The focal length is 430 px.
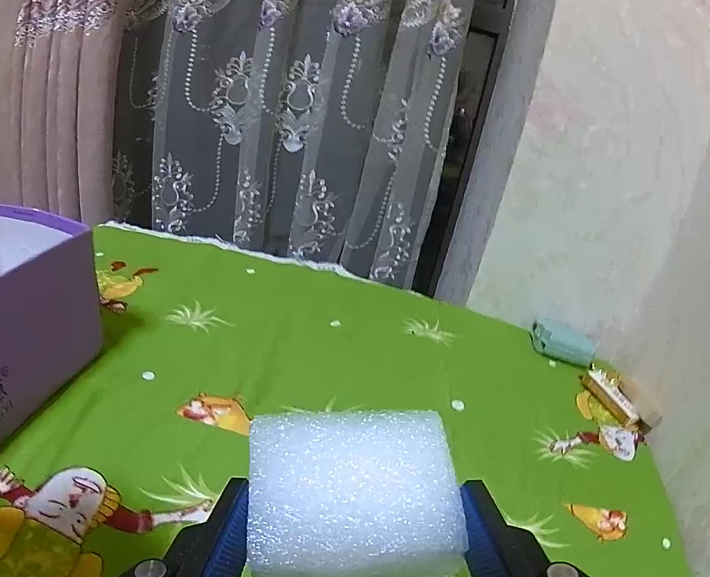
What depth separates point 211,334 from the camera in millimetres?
392

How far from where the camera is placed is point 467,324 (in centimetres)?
50.8

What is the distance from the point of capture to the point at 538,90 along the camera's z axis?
1.490ft

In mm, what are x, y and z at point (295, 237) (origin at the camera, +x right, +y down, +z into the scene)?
(-140, -125, 1027)

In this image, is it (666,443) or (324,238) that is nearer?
(666,443)

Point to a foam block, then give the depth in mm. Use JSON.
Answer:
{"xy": [355, 499], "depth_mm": 101}

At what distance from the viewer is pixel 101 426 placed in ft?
0.86

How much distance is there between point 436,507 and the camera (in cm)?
10.0

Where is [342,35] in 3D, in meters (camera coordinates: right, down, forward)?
(-0.024, -0.538, 0.800)

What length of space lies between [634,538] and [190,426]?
1.183ft

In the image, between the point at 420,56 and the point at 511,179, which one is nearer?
the point at 511,179

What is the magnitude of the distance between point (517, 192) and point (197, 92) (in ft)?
2.52

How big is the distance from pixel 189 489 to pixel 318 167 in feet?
2.67

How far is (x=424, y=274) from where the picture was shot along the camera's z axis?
105.3cm

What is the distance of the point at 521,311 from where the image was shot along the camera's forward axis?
563 millimetres

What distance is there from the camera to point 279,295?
0.48 meters

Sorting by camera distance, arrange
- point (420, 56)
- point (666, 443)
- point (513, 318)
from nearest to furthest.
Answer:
1. point (666, 443)
2. point (513, 318)
3. point (420, 56)

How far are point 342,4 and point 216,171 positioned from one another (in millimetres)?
485
